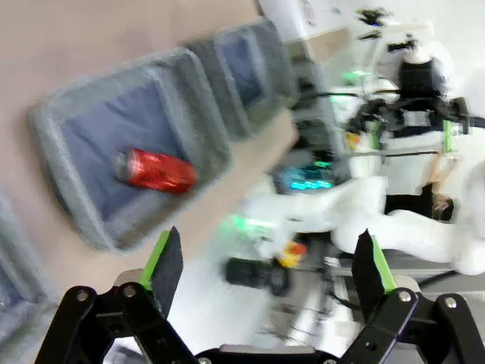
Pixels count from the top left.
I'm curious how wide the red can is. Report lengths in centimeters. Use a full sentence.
The red can measures 5.9 cm across.
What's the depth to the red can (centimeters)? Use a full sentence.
The red can has a depth from the camera of 48.2 cm.
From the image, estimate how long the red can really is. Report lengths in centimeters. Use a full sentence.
Measured end to end, the red can is approximately 14.5 cm.
